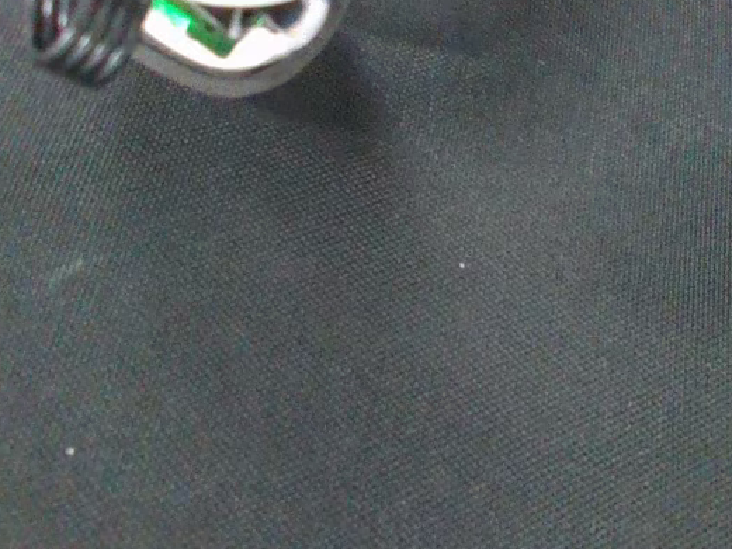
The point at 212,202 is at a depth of 0.114 metres.
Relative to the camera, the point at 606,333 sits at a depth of 0.116 metres.
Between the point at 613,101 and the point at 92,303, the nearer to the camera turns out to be the point at 92,303.
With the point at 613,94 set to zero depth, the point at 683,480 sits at -0.022 metres.
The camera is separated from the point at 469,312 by 0.114 metres.
